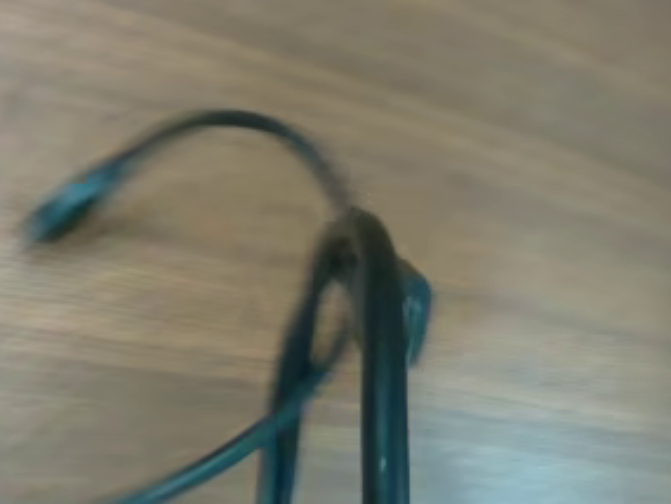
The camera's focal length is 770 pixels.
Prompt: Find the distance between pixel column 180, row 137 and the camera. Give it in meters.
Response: 0.339 meters

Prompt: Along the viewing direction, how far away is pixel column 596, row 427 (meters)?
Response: 0.399 meters

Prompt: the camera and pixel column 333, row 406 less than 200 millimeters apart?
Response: no

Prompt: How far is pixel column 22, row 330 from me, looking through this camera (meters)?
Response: 0.298 meters

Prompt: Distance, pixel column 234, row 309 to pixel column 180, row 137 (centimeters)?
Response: 7.8 centimeters

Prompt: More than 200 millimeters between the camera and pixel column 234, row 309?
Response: yes

